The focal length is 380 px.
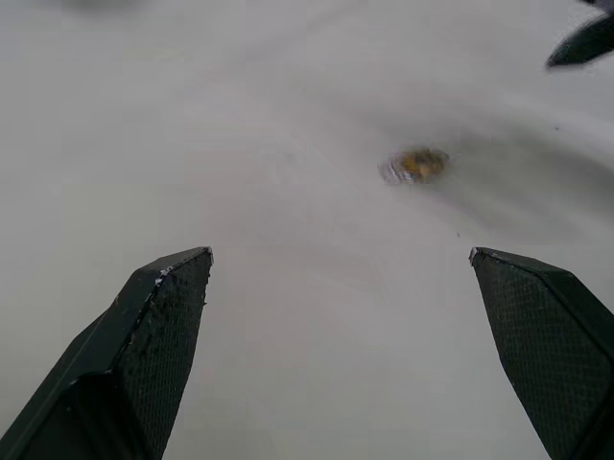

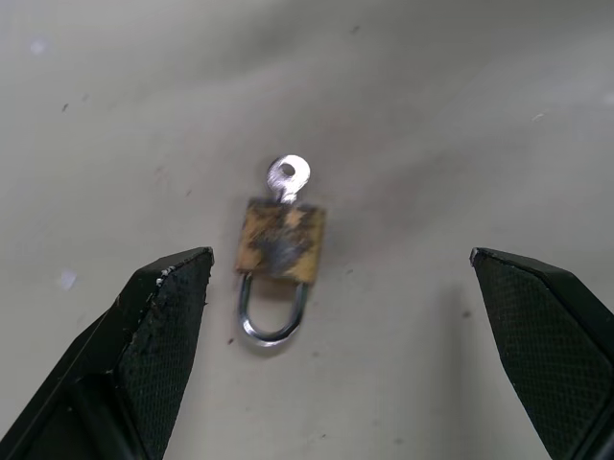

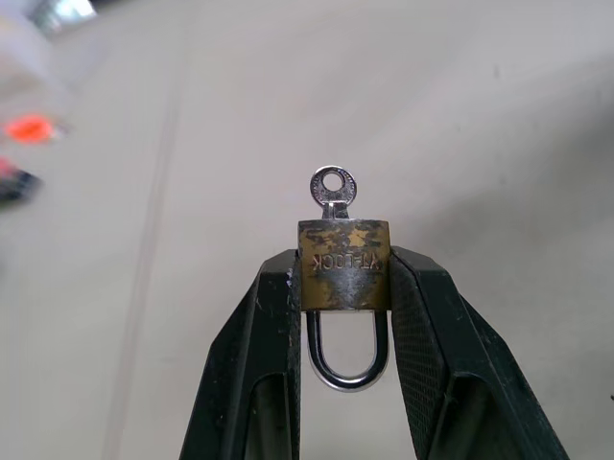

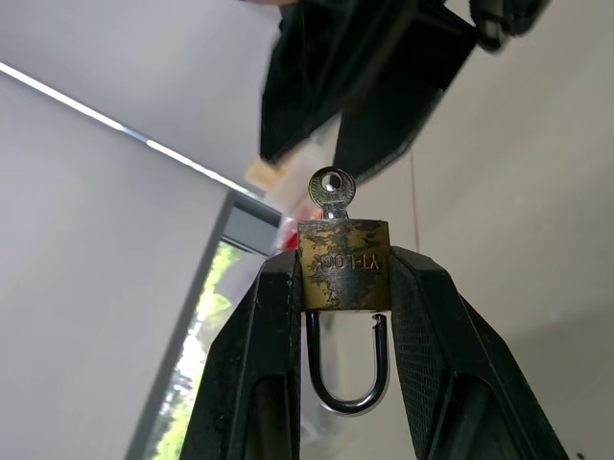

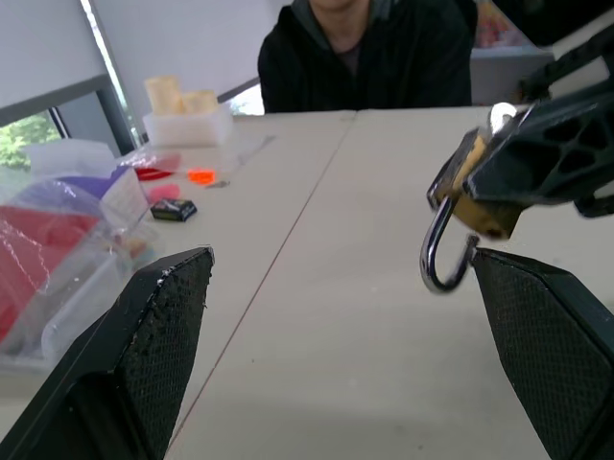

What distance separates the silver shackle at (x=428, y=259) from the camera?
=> 4.0 in.
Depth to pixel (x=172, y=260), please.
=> 3.2 in.
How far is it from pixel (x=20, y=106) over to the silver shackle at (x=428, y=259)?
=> 35.4 in.
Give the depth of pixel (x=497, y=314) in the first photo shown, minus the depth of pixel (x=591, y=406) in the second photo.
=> 1.1 in.
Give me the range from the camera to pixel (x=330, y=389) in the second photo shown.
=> 4.1 in.
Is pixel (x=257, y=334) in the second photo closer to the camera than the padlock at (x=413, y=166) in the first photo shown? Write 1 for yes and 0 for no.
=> 1
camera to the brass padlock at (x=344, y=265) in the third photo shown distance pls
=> 3.7 in.
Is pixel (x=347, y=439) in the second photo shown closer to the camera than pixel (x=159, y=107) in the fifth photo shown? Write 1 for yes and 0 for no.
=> 1
